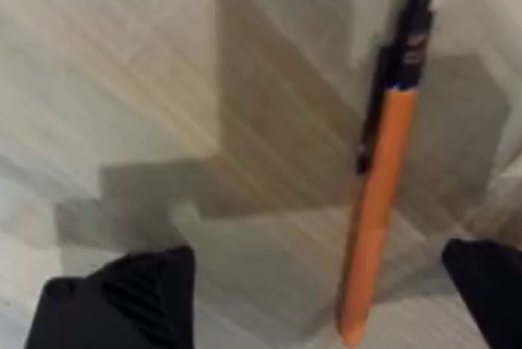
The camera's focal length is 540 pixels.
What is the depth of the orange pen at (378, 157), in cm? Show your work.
Actual size ≈ 1.4 cm
Edges: (361, 154), (402, 163)
Size in the image = sqrt((402 - 361)^2 + (163 - 154)^2) = 42 px
Distance from the camera = focal length * actual size / size in the image = 540 * 1.4 / 42 = 18.0 cm
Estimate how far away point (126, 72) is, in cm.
16.9
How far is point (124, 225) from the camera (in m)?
0.20
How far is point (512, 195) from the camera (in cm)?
20.9
